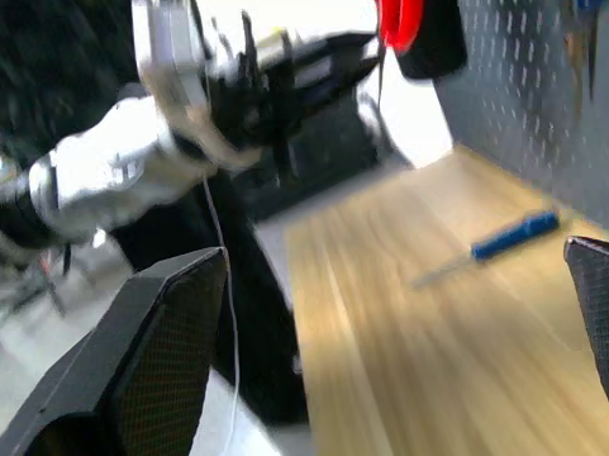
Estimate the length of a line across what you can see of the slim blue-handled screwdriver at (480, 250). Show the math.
Physical size ≈ 14.9 cm
Opposite edges: (413, 281), (558, 215)
Apparent size = √((558 − 413)² + (281 − 215)²) = 159 px
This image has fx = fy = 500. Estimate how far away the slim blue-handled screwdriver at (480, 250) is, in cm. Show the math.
Depth = focal length × physical size / apparent size = 500 × 14.9 / 159 = 46.9 cm
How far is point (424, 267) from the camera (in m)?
0.50
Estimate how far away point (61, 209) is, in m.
0.41
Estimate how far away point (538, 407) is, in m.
0.31
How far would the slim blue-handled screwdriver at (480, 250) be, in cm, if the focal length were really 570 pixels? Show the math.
Depth = focal length × physical size / apparent size = 570 × 14.9 / 159 = 53.4 cm
